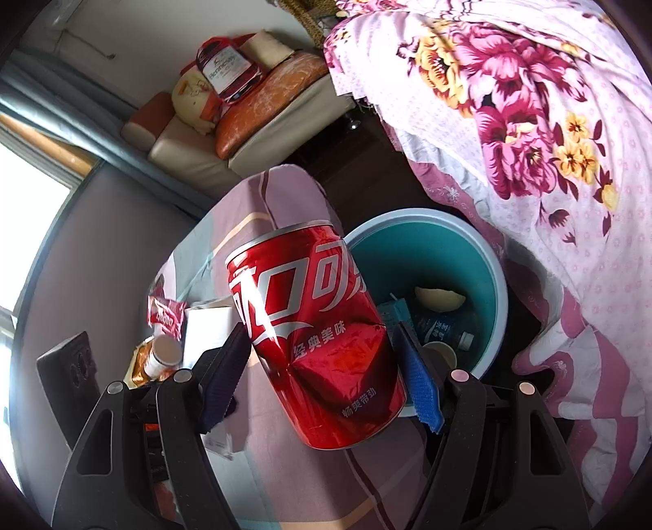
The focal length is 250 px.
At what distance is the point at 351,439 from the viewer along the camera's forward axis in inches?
3.15

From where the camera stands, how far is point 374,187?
3.132 ft

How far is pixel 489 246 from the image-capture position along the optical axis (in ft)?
0.698

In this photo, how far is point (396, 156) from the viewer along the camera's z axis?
36.77 inches

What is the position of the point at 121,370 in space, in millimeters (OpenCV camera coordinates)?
(-609, 326, 526)

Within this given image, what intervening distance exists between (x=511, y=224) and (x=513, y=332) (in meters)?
0.286

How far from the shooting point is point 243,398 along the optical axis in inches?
9.92

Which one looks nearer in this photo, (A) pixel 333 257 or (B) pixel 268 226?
(A) pixel 333 257

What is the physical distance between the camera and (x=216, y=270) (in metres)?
0.377

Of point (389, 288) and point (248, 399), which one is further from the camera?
point (389, 288)

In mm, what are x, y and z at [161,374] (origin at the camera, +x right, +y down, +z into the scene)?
(-288, 201, 353)

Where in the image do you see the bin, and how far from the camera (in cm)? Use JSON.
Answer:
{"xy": [469, 253], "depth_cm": 26.1}

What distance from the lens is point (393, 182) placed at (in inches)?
35.76

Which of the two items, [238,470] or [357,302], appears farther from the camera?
[238,470]

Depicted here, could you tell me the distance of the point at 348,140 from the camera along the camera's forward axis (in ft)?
3.758

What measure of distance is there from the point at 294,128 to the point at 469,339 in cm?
103.2

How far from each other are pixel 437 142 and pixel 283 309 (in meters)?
0.360

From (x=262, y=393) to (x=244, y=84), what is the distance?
132.7 cm
